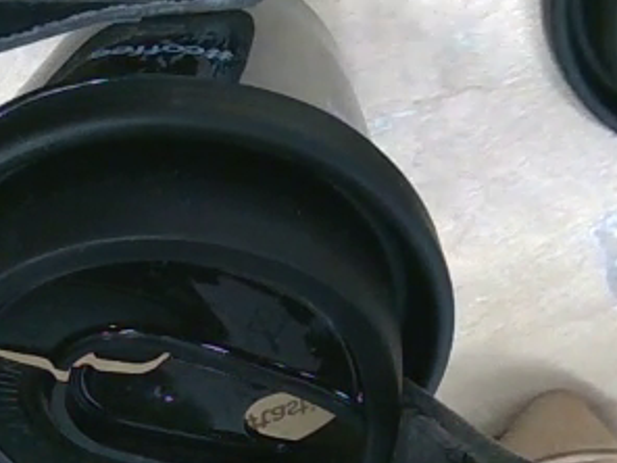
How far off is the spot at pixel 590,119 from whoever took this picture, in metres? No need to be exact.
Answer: 0.23
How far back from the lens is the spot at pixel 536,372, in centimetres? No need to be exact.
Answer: 28
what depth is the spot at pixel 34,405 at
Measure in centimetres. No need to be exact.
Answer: 13
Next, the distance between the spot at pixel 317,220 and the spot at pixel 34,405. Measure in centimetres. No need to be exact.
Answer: 5
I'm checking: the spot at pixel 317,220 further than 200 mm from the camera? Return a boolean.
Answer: false
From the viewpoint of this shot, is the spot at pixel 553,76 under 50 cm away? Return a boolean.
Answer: true
